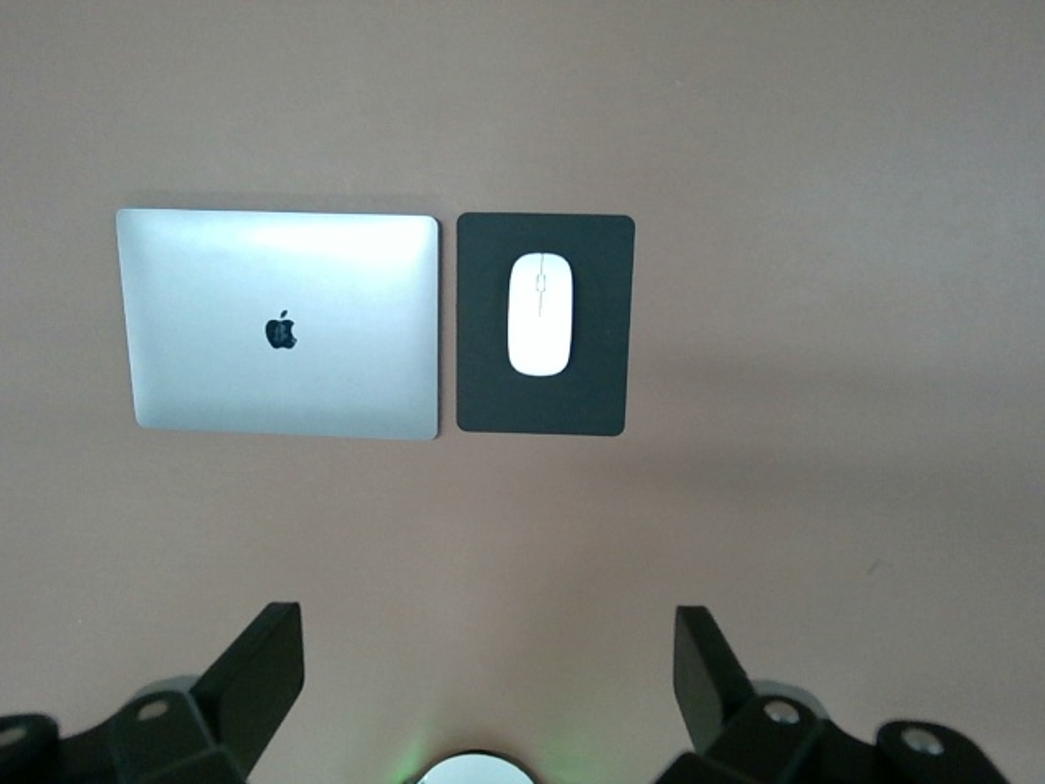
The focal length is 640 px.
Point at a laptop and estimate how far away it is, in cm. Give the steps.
Pixel: (278, 322)
Edges: (127, 320), (437, 328)
Size in pixels = sqrt((437 - 127)**2 + (328 - 320)**2) = 310 px
True size ~ 30.3 cm
Distance from the camera = focal length * true size / size in pixels = 640 * 30.3 / 310 = 62.6 cm
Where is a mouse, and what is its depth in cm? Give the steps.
Pixel: (542, 276)
Edges: (540, 253), (540, 376)
Size in pixels = 376 - 253 = 123 px
True size ~ 11.3 cm
Distance from the camera = focal length * true size / size in pixels = 640 * 11.3 / 123 = 58.8 cm
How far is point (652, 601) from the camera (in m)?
0.655
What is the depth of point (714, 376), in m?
0.606
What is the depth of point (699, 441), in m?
0.619
